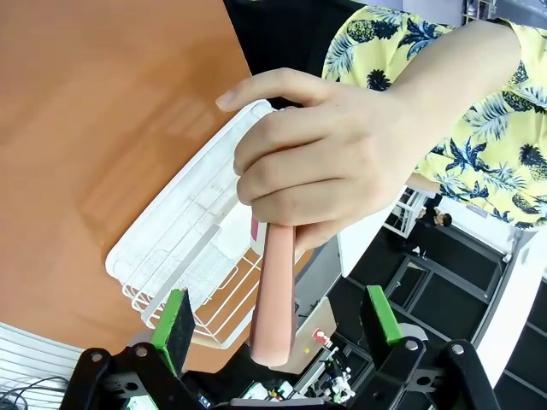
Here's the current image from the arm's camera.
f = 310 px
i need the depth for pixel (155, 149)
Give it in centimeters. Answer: That's 44.2 centimeters.
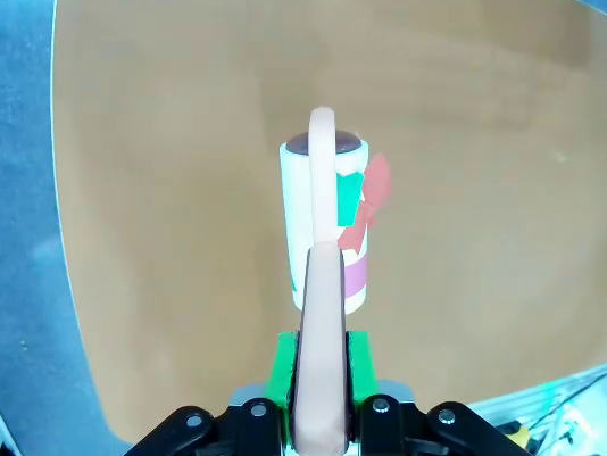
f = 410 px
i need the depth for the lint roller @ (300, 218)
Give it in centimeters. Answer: That's 19.9 centimeters.
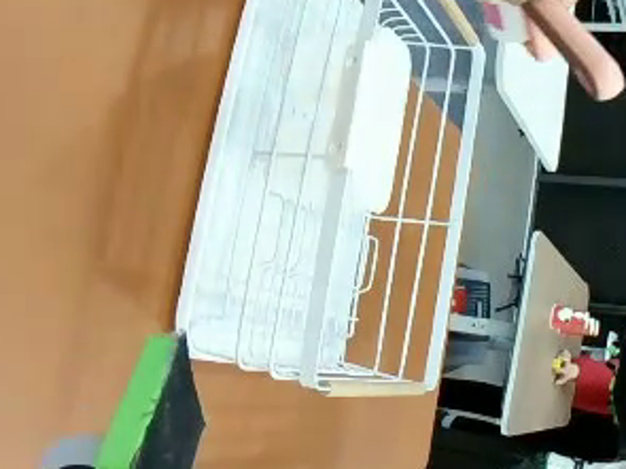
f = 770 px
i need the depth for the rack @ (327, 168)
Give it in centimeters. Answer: That's 61.2 centimeters.
